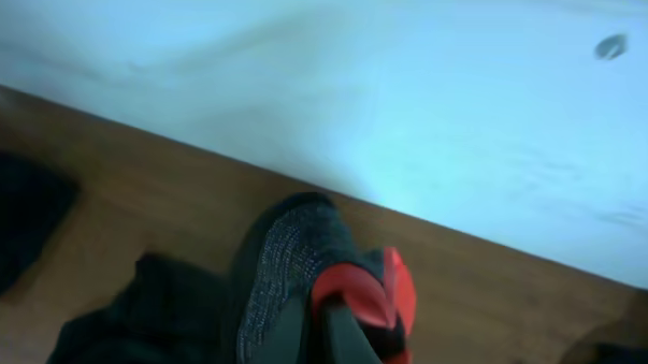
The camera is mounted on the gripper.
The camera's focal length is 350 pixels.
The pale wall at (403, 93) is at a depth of 36.3 centimetres.
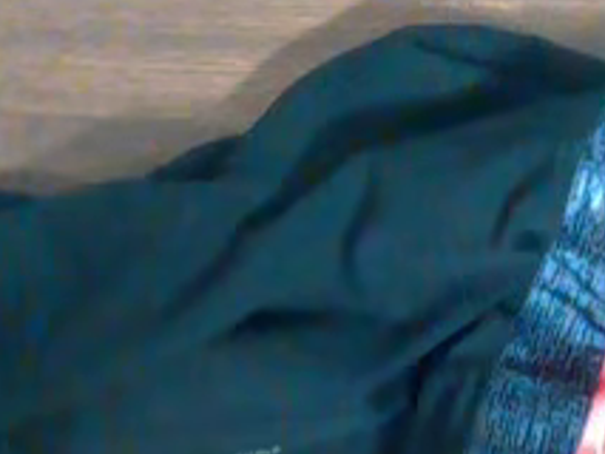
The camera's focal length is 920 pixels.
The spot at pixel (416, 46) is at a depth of 36.8 centimetres.
